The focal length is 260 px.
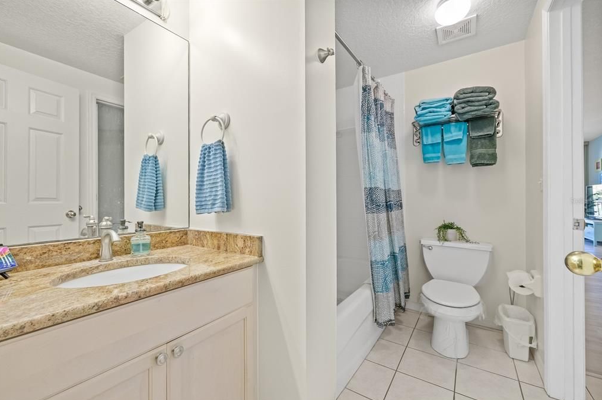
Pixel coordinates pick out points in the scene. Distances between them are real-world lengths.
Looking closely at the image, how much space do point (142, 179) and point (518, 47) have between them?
2.79m

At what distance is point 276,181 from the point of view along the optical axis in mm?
1116

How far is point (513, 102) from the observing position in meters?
2.04

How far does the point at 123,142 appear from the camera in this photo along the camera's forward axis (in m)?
1.24

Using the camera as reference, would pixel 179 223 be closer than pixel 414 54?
Yes

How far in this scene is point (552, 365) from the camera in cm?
138

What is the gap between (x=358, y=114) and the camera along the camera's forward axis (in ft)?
5.78

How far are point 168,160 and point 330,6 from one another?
44.6 inches

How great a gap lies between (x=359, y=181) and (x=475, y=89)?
112 centimetres

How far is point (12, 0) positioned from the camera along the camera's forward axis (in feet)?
3.12

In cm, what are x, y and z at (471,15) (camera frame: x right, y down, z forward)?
(112, -122, 172)

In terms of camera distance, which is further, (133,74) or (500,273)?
(500,273)

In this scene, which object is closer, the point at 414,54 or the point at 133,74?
the point at 133,74

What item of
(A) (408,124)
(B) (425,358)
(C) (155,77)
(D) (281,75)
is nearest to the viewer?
(D) (281,75)

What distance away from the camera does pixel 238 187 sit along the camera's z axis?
125 cm

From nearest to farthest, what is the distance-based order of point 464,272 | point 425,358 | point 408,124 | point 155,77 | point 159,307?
point 159,307 → point 155,77 → point 425,358 → point 464,272 → point 408,124

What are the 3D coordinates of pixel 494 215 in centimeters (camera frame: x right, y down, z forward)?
(158, 13, 212)

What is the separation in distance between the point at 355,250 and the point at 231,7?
5.65ft

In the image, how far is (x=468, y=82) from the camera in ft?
7.25

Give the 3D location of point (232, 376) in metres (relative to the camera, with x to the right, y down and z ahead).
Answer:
(-0.27, 0.70, 1.03)

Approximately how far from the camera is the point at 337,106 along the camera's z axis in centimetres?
197

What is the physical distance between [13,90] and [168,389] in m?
1.16

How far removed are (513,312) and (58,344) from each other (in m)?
2.43
